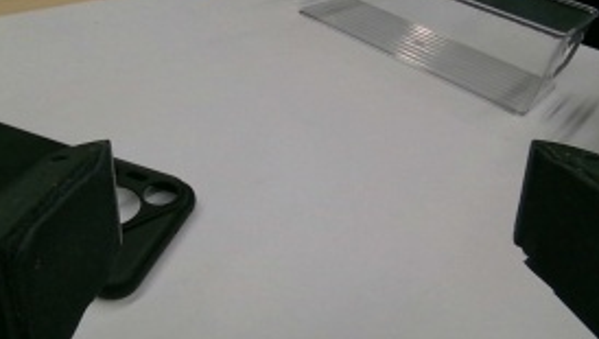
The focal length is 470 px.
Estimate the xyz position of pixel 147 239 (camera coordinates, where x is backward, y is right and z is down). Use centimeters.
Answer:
(-21.7, -7.0, 3.2)

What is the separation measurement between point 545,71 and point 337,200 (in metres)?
0.22

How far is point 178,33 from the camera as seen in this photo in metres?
0.42

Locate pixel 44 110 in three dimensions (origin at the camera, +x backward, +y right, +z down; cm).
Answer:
(-29.7, -16.3, -3.8)

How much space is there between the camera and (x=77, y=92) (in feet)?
1.05

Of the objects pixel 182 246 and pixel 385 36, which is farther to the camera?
pixel 385 36

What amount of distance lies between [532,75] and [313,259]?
10.22 inches

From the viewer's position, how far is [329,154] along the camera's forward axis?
1.017 ft

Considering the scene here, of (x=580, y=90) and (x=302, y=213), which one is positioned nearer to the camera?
(x=302, y=213)

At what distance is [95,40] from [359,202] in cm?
26.2

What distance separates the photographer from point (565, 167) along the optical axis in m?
0.09

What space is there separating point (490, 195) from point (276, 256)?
0.15 metres

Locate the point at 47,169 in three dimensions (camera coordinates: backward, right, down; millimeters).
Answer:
(-79, -43, 0)

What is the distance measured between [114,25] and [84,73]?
9.2 centimetres

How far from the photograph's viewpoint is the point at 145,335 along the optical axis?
0.623ft

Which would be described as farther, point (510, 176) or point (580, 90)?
point (580, 90)

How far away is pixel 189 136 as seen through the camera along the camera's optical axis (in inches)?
11.80

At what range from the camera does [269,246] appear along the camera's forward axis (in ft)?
0.78

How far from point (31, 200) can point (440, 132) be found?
1.055ft

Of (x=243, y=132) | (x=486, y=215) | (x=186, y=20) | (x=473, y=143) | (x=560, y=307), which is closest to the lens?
(x=560, y=307)

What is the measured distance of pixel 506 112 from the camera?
0.40 meters

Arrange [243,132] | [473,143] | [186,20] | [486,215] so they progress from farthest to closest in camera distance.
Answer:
[186,20], [473,143], [243,132], [486,215]

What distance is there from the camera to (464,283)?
241mm
